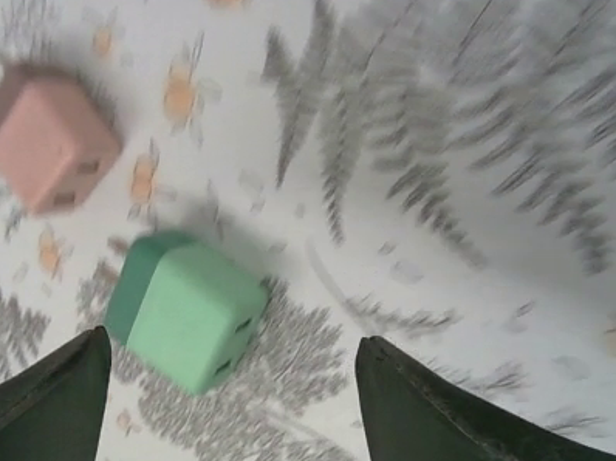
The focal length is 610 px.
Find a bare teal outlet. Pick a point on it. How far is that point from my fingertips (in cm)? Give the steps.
Where the fingertips would meet: pixel (231, 349), depth ≈ 14.9 cm
Bare teal outlet: pixel (184, 308), depth ≈ 19.7 cm
Forward = object depth - fingertip depth = 19.7 - 14.9 = 4.8 cm
Right of the fingertips ≈ -1.6 cm
Down from the fingertips ≈ -0.7 cm
Straight-line distance = sqrt(forward^2 + right^2 + down^2) = sqrt(4.8^2 + (-1.6)^2 + (-0.7)^2) = 5.1 cm
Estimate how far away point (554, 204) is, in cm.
16.1
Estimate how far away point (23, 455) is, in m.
0.093
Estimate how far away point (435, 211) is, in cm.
17.7
